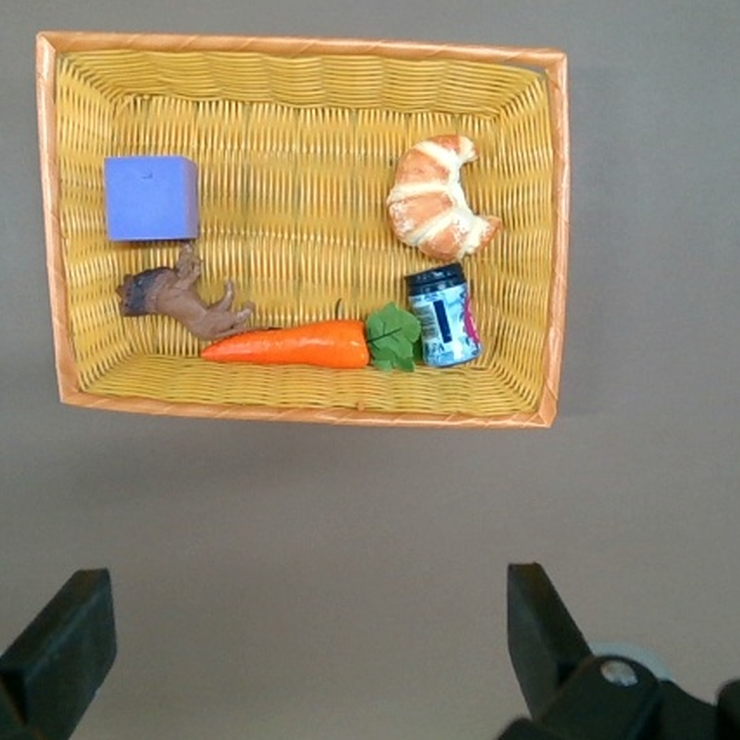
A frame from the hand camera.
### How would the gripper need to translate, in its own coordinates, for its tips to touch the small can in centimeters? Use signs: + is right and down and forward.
[+7.6, -4.7, +37.3]

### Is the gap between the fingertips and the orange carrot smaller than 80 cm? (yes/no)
yes

